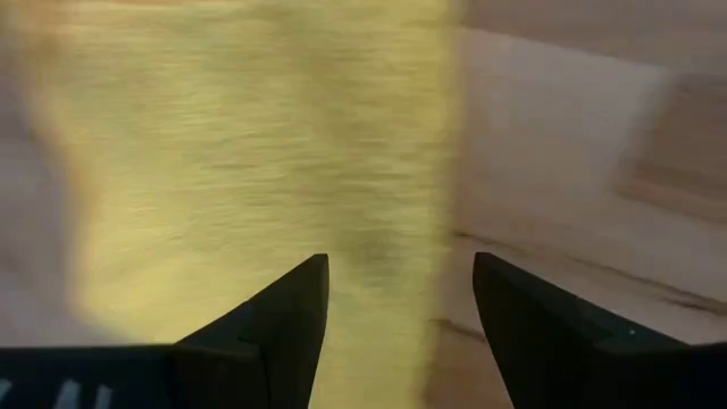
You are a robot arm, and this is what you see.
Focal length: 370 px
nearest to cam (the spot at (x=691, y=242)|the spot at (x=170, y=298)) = the spot at (x=691, y=242)
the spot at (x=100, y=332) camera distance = 9 inches
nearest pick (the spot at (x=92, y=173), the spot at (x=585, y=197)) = the spot at (x=585, y=197)
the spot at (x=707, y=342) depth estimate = 4 inches
